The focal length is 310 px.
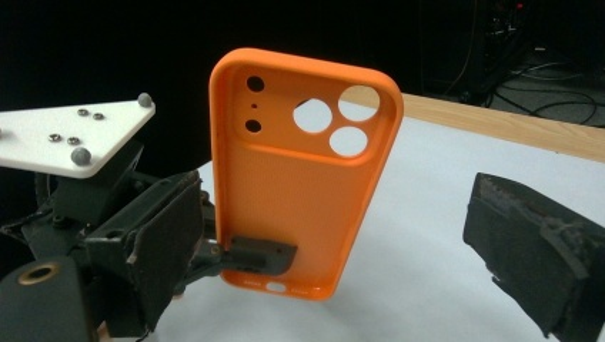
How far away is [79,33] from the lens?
754 millimetres

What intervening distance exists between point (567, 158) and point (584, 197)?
0.195 feet

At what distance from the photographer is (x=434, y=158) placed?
383mm

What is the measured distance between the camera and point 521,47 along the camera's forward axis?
5.491ft

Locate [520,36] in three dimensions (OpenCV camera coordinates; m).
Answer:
(1.140, -0.701, 1.606)

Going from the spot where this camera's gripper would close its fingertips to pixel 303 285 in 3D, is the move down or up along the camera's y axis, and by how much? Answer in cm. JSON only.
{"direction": "down", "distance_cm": 7.1}

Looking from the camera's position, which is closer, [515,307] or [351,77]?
[351,77]

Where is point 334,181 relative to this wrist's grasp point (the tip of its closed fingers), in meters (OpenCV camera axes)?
(0.007, -0.001, 0.038)

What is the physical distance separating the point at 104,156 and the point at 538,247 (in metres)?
0.148

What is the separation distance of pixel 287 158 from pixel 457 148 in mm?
315

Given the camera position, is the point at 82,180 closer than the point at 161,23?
Yes

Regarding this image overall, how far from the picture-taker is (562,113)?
4.409 ft

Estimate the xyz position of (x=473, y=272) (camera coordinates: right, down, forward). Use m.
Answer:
(0.143, 0.086, 0.258)

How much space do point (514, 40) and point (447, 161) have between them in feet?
5.349

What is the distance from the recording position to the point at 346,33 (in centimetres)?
143.3

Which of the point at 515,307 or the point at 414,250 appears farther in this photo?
the point at 414,250

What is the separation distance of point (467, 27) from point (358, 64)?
47.8 centimetres

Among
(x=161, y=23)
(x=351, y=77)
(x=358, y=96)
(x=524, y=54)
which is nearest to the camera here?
(x=351, y=77)

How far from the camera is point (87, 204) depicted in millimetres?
140

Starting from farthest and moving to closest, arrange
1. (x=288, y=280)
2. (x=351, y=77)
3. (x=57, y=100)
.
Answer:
(x=57, y=100), (x=288, y=280), (x=351, y=77)

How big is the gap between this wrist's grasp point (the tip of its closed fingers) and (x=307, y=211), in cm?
5.5

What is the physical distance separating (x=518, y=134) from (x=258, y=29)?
0.999 metres

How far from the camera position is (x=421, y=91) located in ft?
4.968

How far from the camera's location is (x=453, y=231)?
0.295 metres

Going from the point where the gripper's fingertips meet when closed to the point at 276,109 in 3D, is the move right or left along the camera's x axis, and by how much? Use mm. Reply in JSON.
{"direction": "left", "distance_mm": 20}

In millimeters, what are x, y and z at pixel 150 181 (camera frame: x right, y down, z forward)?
(-96, 7, 195)

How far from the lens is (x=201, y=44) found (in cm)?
100.1
